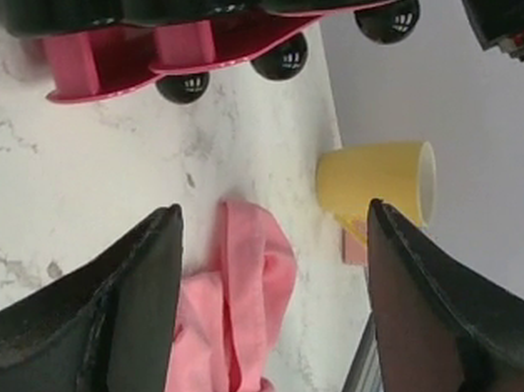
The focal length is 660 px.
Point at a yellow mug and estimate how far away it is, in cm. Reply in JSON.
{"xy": [393, 172], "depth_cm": 59.8}
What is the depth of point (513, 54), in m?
0.41
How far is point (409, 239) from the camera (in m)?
0.12
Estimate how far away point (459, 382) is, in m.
0.07
